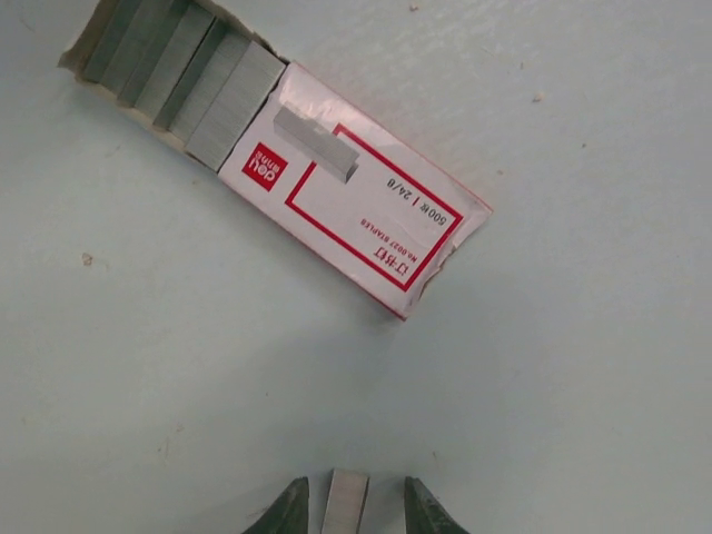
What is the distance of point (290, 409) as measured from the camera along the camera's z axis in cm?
11.5

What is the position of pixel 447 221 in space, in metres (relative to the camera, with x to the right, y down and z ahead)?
(0.018, -0.010, 0.090)

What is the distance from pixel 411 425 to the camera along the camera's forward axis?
112 millimetres

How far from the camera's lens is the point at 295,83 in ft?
0.290

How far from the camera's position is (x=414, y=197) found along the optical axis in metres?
0.089

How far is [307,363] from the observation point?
0.117 metres

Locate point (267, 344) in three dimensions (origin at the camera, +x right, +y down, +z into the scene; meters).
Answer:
(-0.024, 0.019, 0.113)

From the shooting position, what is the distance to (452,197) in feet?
0.292

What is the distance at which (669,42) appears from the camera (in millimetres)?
96

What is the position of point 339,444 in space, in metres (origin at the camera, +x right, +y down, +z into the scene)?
(-0.005, 0.048, 0.119)

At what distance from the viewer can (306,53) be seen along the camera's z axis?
103 mm

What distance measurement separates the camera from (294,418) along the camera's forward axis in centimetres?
11.8
